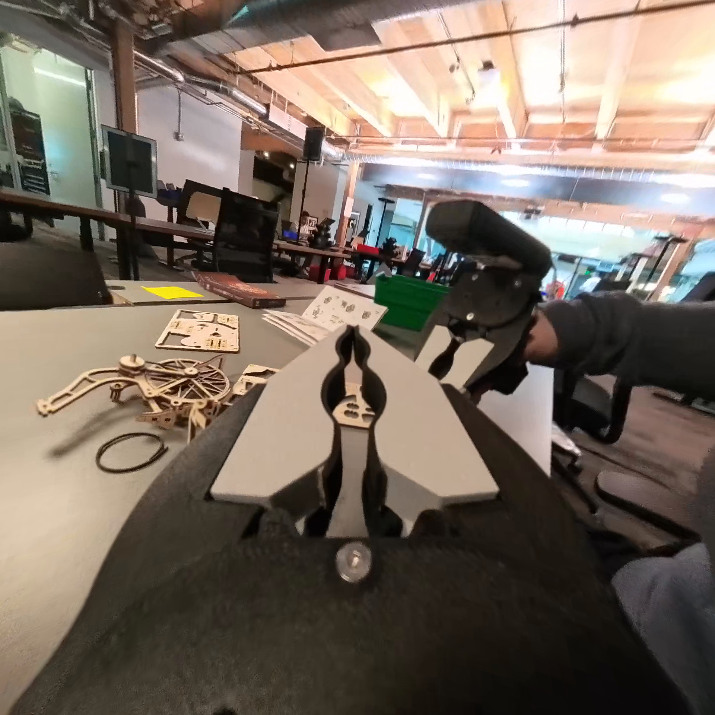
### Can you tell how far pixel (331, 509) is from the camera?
18.6 centimetres

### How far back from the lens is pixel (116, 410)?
23.5 centimetres

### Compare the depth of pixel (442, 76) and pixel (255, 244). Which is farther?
pixel (442, 76)

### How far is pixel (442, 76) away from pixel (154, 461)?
610.6 centimetres

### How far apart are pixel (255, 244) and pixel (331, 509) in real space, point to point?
243.2 centimetres

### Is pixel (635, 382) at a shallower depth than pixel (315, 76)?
yes

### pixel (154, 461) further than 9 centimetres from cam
yes

